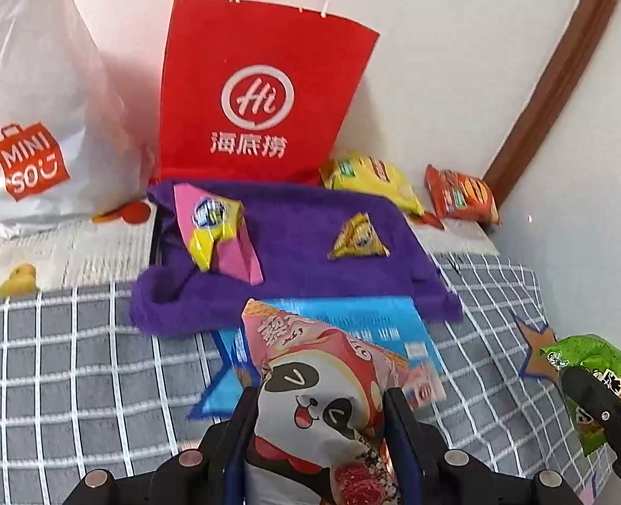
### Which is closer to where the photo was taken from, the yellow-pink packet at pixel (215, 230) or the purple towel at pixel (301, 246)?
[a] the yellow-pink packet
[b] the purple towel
a

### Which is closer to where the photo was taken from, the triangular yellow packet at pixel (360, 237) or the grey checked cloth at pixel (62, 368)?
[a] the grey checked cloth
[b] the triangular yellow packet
a

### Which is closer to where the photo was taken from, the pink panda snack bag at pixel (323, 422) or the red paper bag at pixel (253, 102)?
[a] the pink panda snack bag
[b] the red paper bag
a

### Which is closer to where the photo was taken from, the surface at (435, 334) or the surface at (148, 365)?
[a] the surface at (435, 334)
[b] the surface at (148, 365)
b

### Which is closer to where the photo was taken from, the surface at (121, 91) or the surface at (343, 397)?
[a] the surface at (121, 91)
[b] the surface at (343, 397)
b

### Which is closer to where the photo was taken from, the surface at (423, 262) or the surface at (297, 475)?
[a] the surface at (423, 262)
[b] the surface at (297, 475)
b

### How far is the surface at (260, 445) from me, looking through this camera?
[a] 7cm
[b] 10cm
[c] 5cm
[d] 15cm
a

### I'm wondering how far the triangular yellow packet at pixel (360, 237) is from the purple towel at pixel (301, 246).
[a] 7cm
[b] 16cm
a

